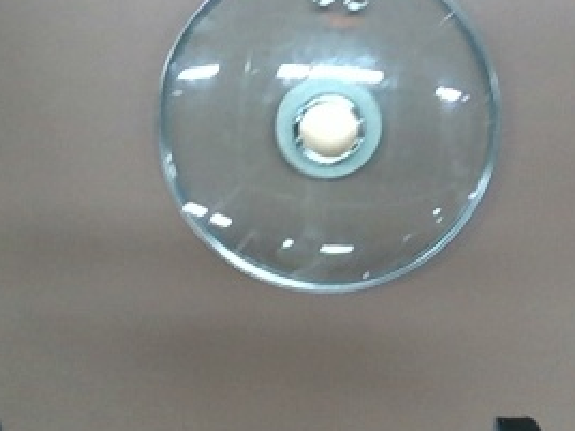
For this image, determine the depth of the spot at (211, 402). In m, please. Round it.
0.63 m.
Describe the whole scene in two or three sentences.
A round, clear glass lid with a pale knob in its middle rests on a plain brownish surface. Bright reflections from lights show on the glass, and the top of the lid is cut off by the edge of the photo. Small dark shapes poke in at the bottom corners, probably parts of the gripper.
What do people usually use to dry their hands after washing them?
A towel
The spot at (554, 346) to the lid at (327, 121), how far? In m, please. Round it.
0.25 m.
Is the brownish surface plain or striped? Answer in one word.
Plain
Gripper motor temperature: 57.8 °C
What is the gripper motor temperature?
The gripper motor temperature is 57.8 °C.
